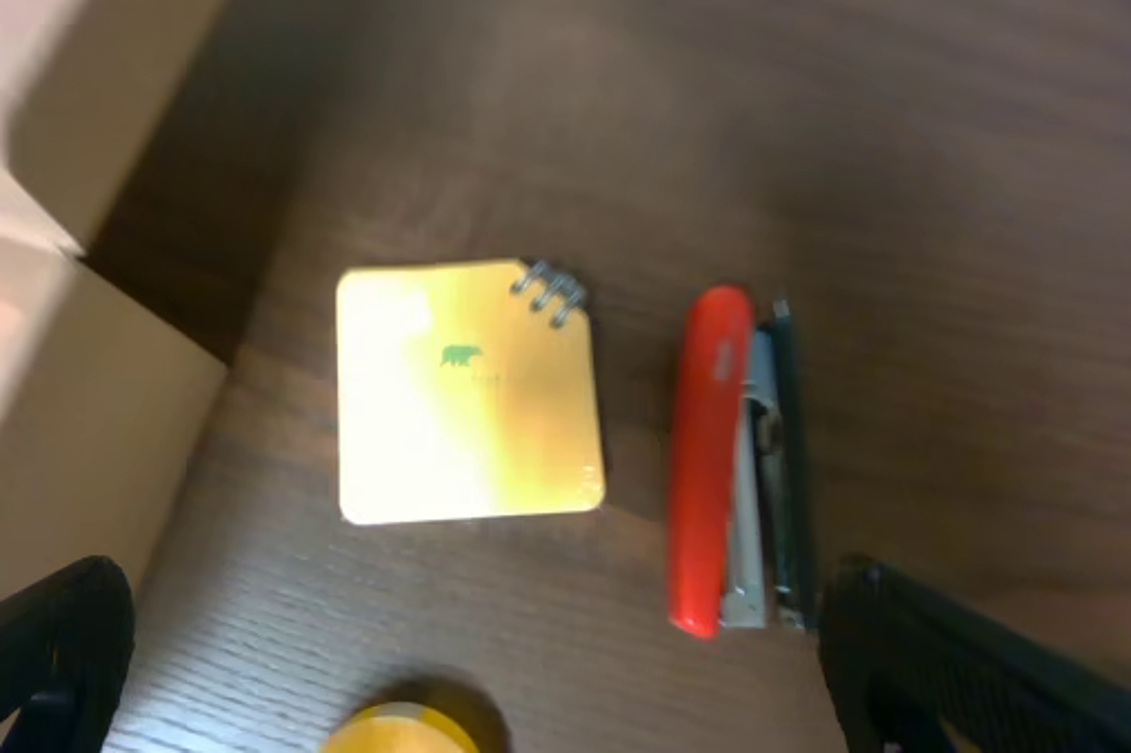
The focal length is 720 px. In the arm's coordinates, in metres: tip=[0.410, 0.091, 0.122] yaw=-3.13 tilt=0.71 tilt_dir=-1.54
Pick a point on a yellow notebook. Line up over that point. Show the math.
Yellow notebook: pixel (467, 416)
Spot straight below the gripper: (473, 584)
Gap right in the image ≈ -0.002 m
Gap up in the image ≈ 0.050 m
Image right, in the arm's axes = (cos(yaw), sin(yaw)) = (cos(-3.13), sin(-3.13)) = (-1.000, -0.012)
Image up, in the arm's axes = (-sin(yaw), cos(yaw)) = (0.012, -1.000)
Move = gap right × image right + gap up × image up = -0.002 × (-1.000, -0.012) + 0.050 × (0.012, -1.000) = (0.003, -0.050) m
Goal = tip + move = (0.410, 0.091) + (0.003, -0.050) = (0.413, 0.041) m
Length of the move = √(0.003² + (-0.050)²) = 0.050 m
Lined up before the move (within 0.02 m)? 0.050 ≥ 0.02, so no
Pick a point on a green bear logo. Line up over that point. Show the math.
Green bear logo: pixel (458, 354)
Spot straight below the gripper: (473, 584)
Gap right in the image ≈ -0.005 m
Gap up in the image ≈ 0.070 m
Image right, in the arm's axes = (cos(yaw), sin(yaw)) = (cos(-3.13), sin(-3.13)) = (-1.000, -0.012)
Image up, in the arm's axes = (-sin(yaw), cos(yaw)) = (0.012, -1.000)
Move = gap right × image right + gap up × image up = -0.005 × (-1.000, -0.012) + 0.070 × (0.012, -1.000) = (0.006, -0.070) m
Goal = tip + move = (0.410, 0.091) + (0.006, -0.070) = (0.416, 0.021) m
Length of the move = √(0.006² + (-0.070)²) = 0.070 m
Lined up before the move (within 0.02 m)? 0.070 ≥ 0.02, so no
